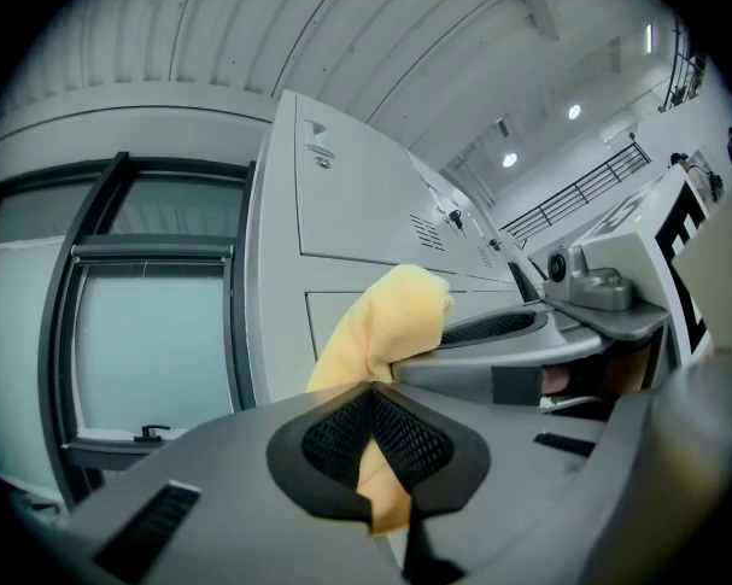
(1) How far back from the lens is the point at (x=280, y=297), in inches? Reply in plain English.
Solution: The point at (x=280, y=297) sits 4.4 in from the camera.
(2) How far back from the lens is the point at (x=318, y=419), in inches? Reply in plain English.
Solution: The point at (x=318, y=419) sits 2.5 in from the camera.
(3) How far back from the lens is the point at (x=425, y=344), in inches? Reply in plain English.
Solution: The point at (x=425, y=344) sits 3.7 in from the camera.
